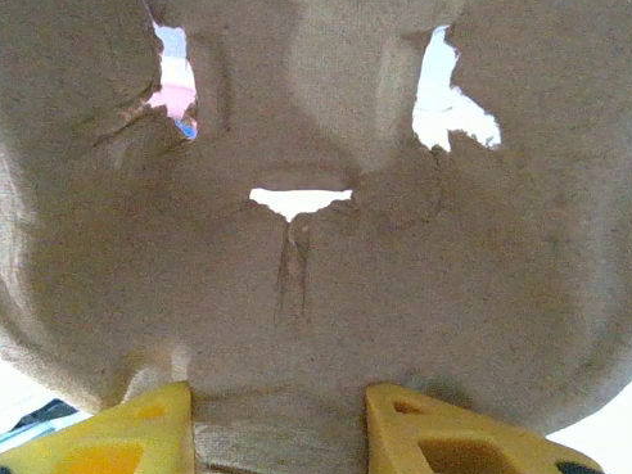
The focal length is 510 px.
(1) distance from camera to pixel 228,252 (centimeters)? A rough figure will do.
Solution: 10
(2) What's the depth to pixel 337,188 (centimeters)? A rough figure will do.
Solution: 10
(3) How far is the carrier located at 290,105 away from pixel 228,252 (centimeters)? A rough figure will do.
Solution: 3
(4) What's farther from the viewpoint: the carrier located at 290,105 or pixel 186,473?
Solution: carrier located at 290,105
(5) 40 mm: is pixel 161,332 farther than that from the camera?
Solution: yes
